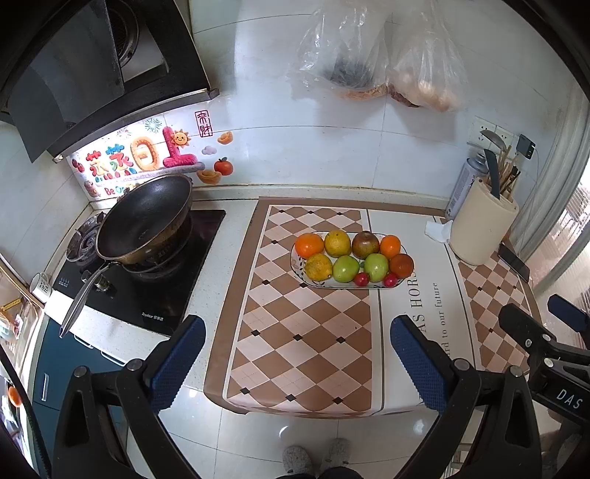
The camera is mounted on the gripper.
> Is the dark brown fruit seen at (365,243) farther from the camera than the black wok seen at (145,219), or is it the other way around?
The black wok
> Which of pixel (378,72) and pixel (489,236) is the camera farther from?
Pixel (489,236)
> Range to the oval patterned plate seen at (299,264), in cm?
49.5 centimetres
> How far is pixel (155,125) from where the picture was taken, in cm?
49.0 centimetres
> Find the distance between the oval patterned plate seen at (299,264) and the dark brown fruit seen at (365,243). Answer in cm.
15.1 centimetres
